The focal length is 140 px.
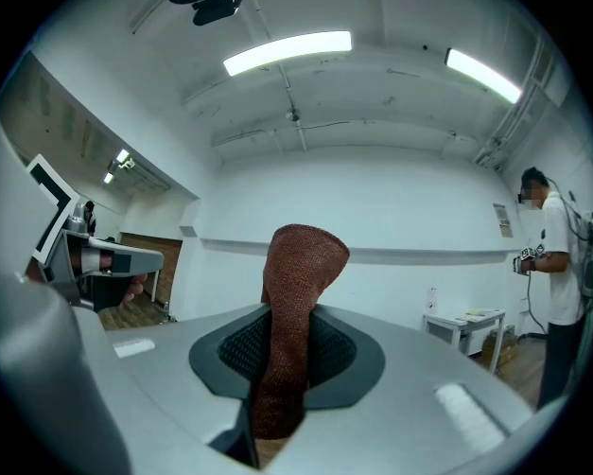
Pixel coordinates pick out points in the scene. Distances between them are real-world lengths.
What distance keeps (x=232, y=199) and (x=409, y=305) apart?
2.691 metres

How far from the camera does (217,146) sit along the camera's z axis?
6.590 feet

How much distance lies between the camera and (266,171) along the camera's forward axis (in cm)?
201.7

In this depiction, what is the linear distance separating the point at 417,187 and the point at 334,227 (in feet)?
4.080

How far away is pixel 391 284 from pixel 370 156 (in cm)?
168.8

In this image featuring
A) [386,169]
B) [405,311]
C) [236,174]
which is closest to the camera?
[405,311]

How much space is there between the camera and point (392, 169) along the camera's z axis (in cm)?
159.3

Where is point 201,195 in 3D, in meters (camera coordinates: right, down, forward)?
(-1.514, -0.671, 1.984)

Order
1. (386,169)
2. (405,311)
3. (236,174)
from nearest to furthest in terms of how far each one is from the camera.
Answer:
1. (405,311)
2. (386,169)
3. (236,174)

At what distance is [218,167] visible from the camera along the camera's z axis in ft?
7.480

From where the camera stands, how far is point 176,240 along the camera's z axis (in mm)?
2138

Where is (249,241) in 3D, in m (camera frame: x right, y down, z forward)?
(-0.598, 0.055, 1.751)

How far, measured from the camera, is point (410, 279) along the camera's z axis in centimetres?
132.4

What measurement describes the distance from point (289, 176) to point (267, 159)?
602mm

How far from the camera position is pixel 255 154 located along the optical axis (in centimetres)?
219.6

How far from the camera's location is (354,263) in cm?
152.7

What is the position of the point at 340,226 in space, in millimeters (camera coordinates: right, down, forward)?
(479, -119, 1530)

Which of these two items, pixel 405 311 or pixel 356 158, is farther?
pixel 356 158

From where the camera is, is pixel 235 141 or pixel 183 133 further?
pixel 235 141

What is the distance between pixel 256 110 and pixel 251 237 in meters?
1.824

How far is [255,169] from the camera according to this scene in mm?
2085

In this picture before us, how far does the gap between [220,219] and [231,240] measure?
0.406 meters
